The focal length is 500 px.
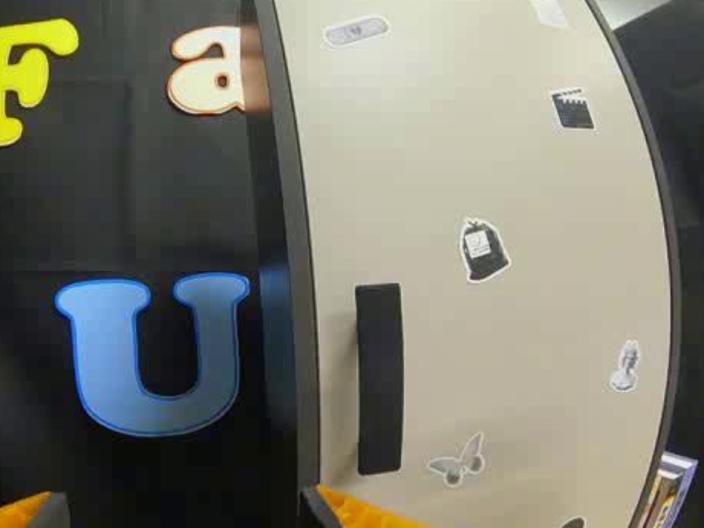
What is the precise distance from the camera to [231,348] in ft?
2.527

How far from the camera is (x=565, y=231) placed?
1.204 ft

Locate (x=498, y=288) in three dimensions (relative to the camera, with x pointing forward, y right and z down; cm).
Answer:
(34.6, 10.8, 1.9)

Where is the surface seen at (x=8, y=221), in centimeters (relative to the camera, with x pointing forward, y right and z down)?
(65.8, -55.9, -8.4)

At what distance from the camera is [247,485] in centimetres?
76.6

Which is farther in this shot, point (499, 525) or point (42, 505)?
point (499, 525)

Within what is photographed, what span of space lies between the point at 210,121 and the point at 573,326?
2.340ft

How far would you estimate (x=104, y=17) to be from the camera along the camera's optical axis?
0.776 meters

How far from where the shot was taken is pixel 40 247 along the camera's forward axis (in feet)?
2.223

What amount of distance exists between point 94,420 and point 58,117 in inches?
24.13

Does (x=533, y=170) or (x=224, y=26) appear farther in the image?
(x=224, y=26)

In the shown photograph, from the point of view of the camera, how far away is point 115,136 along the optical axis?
2.460 ft

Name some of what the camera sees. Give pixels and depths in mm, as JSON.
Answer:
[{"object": "cabinet", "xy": [476, 290], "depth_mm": 342}]

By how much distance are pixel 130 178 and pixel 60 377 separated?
0.404 metres

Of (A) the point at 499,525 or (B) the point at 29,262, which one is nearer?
(A) the point at 499,525

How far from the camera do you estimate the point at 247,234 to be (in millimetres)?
811

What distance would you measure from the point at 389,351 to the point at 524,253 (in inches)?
5.50

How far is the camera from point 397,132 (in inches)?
13.61
